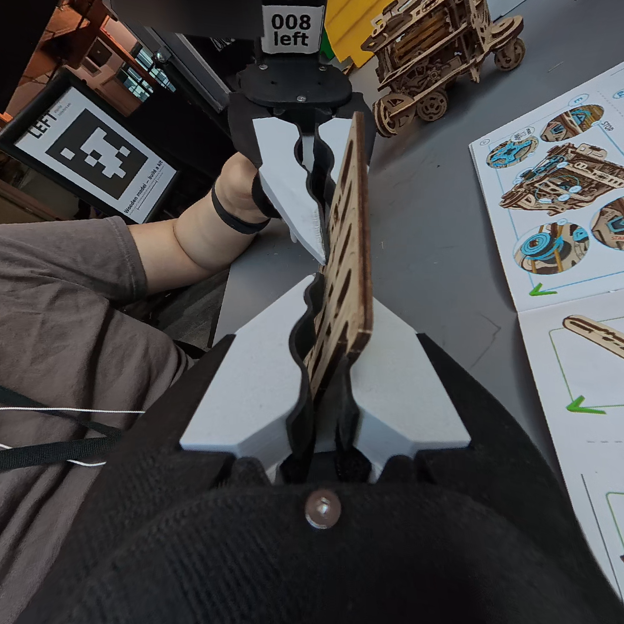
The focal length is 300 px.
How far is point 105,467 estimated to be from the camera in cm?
6.4

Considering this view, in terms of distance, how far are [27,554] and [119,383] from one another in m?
0.141

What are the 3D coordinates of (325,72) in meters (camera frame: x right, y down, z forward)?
(0.009, -0.163, 0.196)

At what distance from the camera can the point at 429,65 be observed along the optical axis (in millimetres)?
237

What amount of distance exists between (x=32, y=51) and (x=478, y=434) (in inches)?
250.23

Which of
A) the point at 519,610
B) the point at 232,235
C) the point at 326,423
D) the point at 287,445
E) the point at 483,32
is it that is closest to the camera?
the point at 519,610

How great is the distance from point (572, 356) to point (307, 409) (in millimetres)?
111

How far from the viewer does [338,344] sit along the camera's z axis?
0.086 meters

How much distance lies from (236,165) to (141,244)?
221 mm

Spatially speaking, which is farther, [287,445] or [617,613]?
[287,445]

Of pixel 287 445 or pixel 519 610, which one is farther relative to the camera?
pixel 287 445

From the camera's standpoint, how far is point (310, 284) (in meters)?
0.123

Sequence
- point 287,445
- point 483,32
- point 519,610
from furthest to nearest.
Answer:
point 483,32 → point 287,445 → point 519,610

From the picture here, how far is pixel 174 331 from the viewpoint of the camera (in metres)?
2.477

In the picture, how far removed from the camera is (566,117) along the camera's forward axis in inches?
6.77

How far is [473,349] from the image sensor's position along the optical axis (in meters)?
0.149

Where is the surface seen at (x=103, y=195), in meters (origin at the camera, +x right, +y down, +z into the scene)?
(-0.507, -0.285, 0.748)

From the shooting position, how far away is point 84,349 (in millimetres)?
331

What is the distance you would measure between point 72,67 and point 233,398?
7498 millimetres

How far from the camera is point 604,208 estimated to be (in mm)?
130

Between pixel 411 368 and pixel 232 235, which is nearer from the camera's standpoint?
pixel 411 368

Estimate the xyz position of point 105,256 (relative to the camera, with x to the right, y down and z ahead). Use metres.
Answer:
(-0.254, -0.070, 0.382)

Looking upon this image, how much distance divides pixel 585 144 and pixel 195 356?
56.6 centimetres
